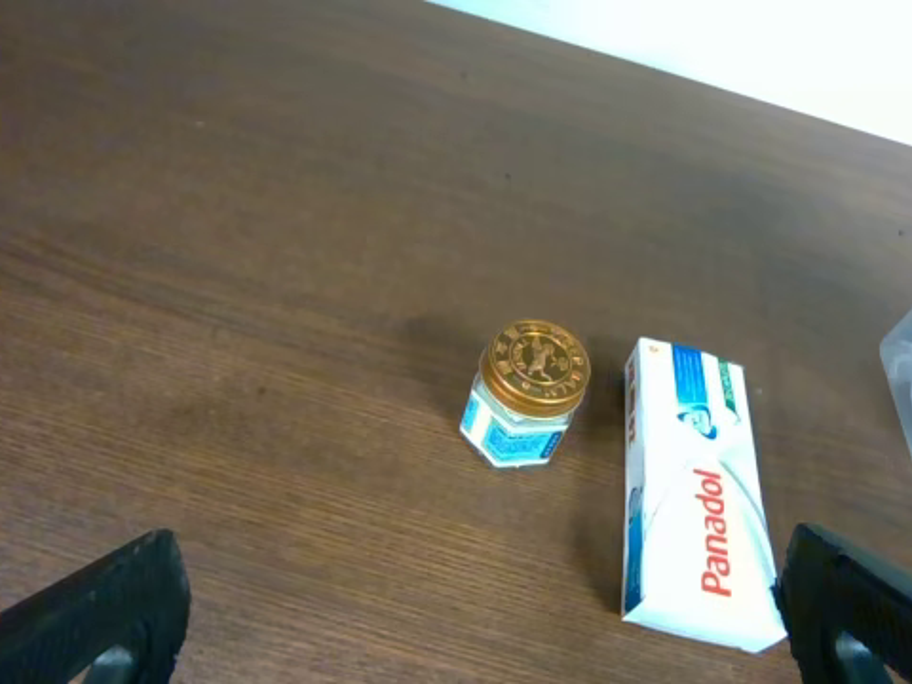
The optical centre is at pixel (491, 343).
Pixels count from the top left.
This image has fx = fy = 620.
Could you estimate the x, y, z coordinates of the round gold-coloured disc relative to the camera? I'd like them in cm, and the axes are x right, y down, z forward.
(1.7, 0.6, 22.5)
